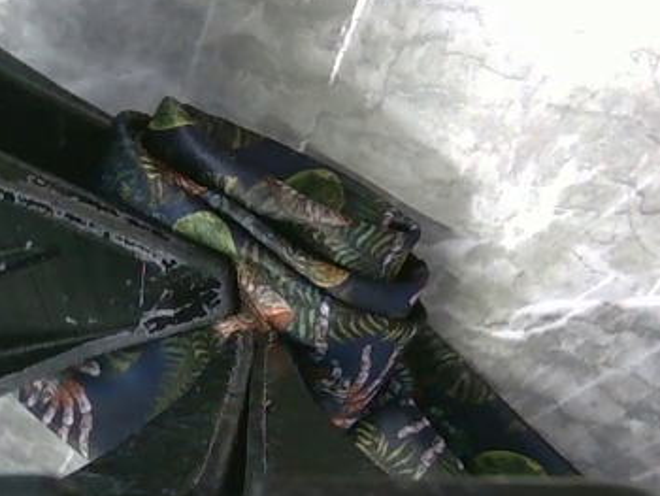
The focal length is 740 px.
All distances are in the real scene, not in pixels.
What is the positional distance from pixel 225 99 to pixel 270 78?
14mm

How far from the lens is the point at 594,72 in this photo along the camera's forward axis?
0.451 ft

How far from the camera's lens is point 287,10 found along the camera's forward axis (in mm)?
165

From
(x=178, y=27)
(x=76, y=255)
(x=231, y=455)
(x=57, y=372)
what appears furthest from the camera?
(x=178, y=27)

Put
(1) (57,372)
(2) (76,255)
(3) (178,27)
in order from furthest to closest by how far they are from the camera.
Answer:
(3) (178,27) → (1) (57,372) → (2) (76,255)

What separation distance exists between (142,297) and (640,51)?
0.327 ft

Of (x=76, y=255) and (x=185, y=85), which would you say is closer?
(x=76, y=255)

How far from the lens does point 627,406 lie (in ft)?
0.472

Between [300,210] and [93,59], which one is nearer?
[300,210]

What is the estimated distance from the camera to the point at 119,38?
0.618ft

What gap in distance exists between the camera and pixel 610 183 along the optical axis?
139mm

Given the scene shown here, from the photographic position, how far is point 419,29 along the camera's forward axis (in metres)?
0.152

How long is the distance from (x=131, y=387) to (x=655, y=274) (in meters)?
0.103

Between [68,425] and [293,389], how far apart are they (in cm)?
6.8

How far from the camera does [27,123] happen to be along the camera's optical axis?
0.146 meters

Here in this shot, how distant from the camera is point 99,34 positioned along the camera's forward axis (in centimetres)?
19.1

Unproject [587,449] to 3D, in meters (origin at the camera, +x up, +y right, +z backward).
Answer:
(-0.040, 0.051, -0.149)

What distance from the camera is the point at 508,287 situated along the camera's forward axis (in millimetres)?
151

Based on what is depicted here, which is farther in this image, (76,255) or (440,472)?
(440,472)

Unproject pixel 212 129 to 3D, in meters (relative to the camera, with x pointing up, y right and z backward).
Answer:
(0.023, -0.023, -0.142)

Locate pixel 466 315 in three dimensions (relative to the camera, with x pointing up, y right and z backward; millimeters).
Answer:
(-14, 28, -156)

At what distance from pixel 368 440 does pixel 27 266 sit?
0.080 m

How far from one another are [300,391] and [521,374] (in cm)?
6.1
